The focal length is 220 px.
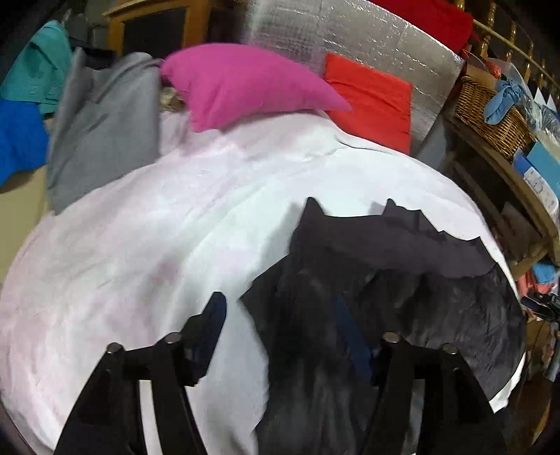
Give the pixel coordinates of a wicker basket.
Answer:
(479, 105)

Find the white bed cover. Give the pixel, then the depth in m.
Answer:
(158, 245), 0.229 m

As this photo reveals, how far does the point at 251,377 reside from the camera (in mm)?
164

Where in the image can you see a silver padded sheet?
(368,42)

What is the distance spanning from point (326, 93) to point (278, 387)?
46.1cm

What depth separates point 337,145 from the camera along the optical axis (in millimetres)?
462

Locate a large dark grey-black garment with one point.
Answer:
(385, 280)

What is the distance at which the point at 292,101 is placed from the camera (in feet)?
1.057

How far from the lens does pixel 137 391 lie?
55 millimetres

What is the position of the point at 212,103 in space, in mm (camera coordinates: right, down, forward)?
(-100, -200, 258)

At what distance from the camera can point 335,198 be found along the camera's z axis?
0.358 metres

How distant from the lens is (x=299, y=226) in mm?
254

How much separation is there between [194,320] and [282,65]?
0.383 meters

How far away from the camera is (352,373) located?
0.156m

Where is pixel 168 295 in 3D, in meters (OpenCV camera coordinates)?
(-0.115, 0.057, 0.195)

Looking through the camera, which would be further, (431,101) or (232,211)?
(431,101)

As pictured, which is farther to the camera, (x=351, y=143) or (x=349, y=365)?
(x=351, y=143)

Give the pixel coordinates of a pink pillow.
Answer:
(242,84)

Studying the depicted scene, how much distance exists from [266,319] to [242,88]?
0.303m

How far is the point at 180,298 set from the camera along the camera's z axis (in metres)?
0.196

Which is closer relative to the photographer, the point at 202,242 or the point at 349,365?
the point at 349,365

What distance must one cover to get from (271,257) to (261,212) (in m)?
0.076

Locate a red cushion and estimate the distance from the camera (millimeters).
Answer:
(375, 98), 571 millimeters
